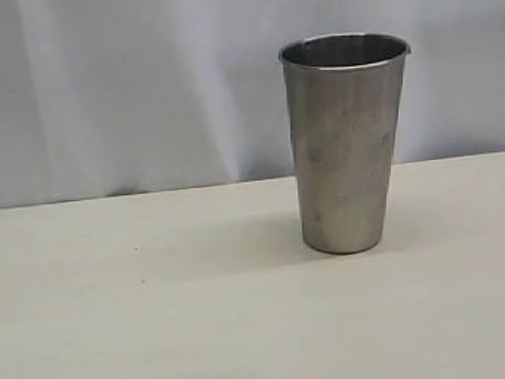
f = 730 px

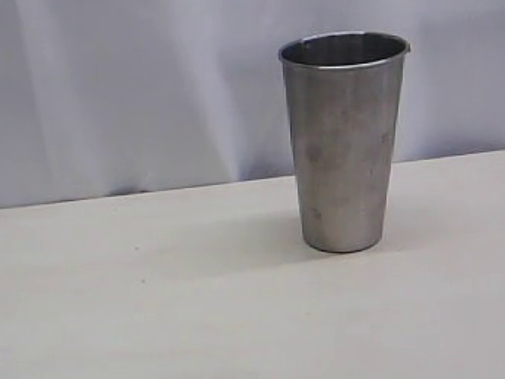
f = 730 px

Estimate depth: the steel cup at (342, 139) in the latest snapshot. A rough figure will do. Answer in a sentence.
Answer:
The camera is separated from the steel cup at (342, 139) in the latest snapshot by 49 cm.
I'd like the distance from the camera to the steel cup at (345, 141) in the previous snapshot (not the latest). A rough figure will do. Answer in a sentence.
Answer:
As far as I can tell, the steel cup at (345, 141) in the previous snapshot (not the latest) is 49 cm from the camera.
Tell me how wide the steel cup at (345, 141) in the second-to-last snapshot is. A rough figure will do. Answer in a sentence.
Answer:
The span of the steel cup at (345, 141) in the second-to-last snapshot from edge to edge is 7 cm.
